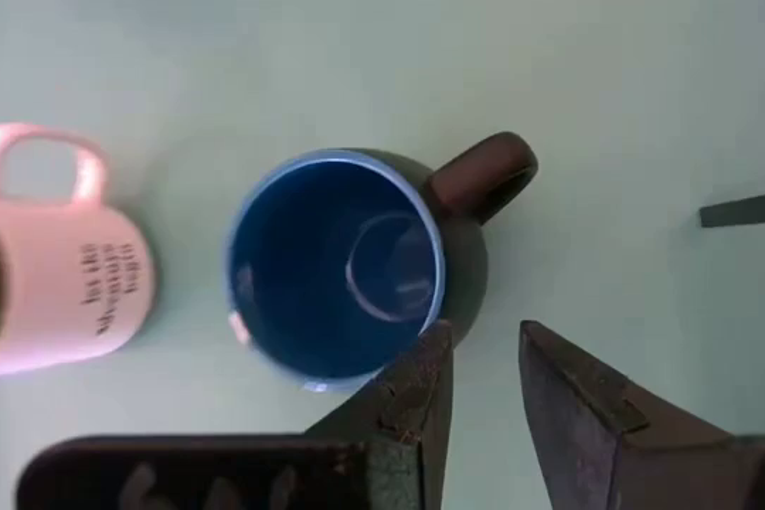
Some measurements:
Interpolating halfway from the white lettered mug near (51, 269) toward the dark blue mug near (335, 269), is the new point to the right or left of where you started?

Right

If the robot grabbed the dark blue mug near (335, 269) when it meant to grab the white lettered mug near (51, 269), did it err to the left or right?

Right

